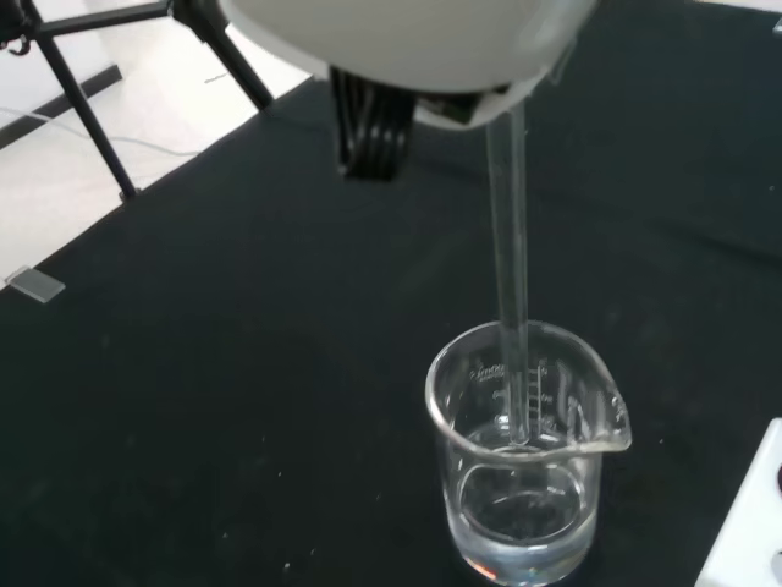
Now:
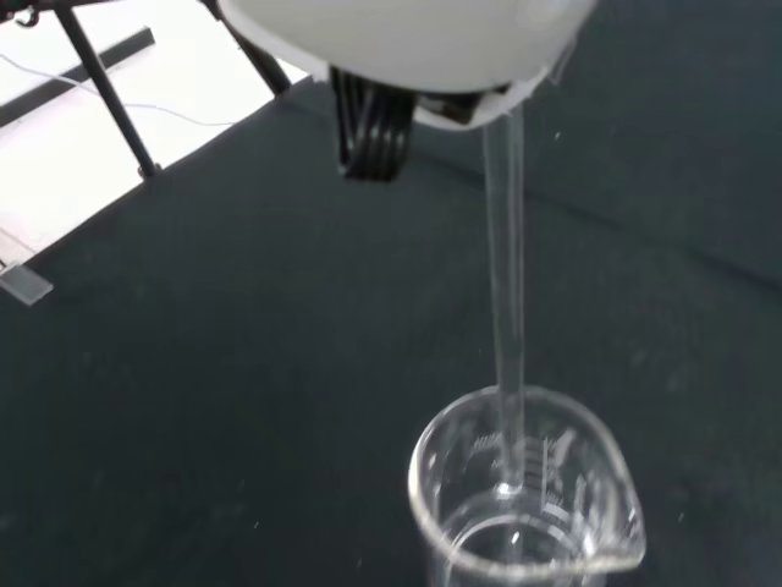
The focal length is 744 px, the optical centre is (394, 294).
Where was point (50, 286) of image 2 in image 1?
[62, 286]
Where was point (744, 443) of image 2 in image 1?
[713, 379]
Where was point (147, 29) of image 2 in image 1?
[114, 66]
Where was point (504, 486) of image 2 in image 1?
[504, 415]
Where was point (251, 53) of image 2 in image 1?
[234, 70]
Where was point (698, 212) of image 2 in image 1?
[660, 188]
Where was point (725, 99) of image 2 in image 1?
[678, 91]
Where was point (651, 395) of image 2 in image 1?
[628, 345]
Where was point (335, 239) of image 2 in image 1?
[330, 228]
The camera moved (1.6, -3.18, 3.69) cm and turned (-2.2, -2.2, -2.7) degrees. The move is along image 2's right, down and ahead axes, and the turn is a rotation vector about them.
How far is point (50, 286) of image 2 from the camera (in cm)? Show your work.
In image 1: (62, 286)
Lens distortion: small
Without the rotation = (62, 286) rotated by (2.2, 2.2, 2.7) degrees = (97, 243)
Disparity in x = 97 - 50 = 47 px
Pixels from centre = 97 - 394 = -297 px
Depth = (focal length * move right - pixels from centre * move ahead) / disparity = (744 * 1.6 - (-297) * 3.69) / 47 = (1190.4 - (-1095.93)) / 47 = 2286.33 / 47 = 48.6 cm
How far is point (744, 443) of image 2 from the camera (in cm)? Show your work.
In image 1: (713, 379)
Lens distortion: small
Without the rotation = (713, 379) rotated by (2.2, 2.2, 2.7) degrees = (742, 367)
Disparity in y = 367 - 443 = -76 px
Pixels from centre = 367 - 294 = 73 px
Depth = (focal length * move down - pixels from centre * move ahead) / disparity = (744 * (-3.18) - 73 * 3.69) / (-76) = (-2365.92 - 269.37) / (-76) = -2635.29 / (-76) = 34.7 cm
